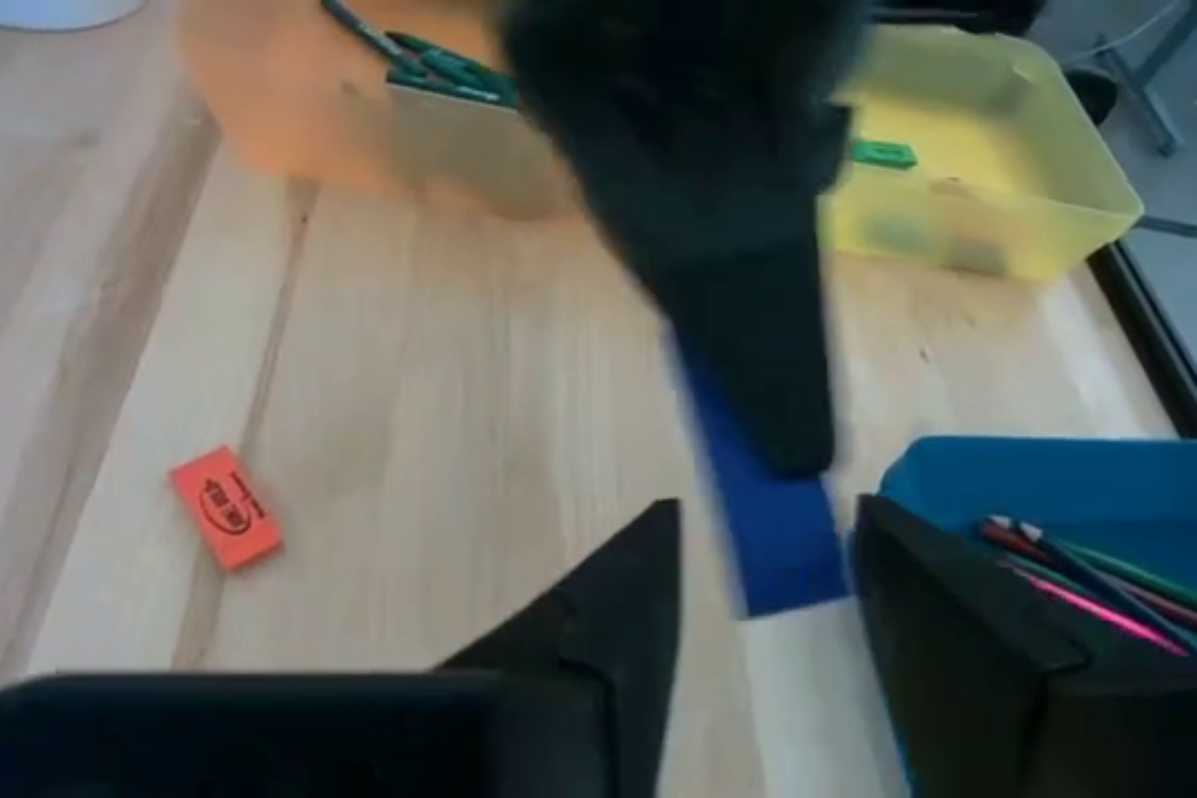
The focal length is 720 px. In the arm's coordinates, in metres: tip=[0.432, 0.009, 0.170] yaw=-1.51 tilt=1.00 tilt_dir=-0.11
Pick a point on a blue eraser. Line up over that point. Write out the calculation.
Blue eraser: at (765, 533)
Where the gripper would land: (765, 524)
Error right in the image ≈ 0.000 m
Error up in the image ≈ -0.001 m
Image right, in the arm's axes = (cos(yaw), sin(yaw)) = (cos(-1.51), sin(-1.51)) = (0.061, -0.998)
Image up, in the arm's axes = (-sin(yaw), cos(yaw)) = (0.998, 0.061)
Move = error right × image right + error up × image up = 0.000 × (0.061, -0.998) + (-0.001) × (0.998, 0.061) = (-0.001, 0.000) m
Goal = tip + move = (0.432, 0.009) + (-0.001, 0.000) = (0.431, 0.009) m
Distance to move = √((-0.001)² + 0.000²) = 0.001 m
Lined up before the move (within 0.02 m)? 0.001 < 0.02, so yes
